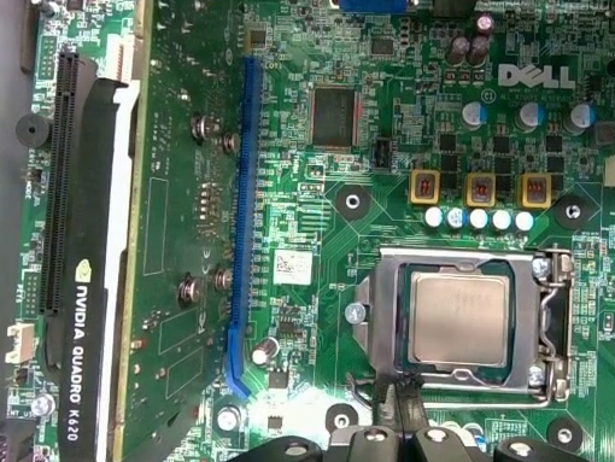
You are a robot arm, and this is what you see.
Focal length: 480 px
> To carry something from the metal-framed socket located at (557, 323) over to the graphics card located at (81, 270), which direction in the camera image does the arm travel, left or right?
left
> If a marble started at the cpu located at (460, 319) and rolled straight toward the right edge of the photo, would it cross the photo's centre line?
no
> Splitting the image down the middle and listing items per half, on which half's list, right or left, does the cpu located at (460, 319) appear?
right
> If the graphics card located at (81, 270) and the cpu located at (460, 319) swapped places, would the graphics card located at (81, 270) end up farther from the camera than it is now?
yes
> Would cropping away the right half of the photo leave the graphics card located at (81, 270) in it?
yes
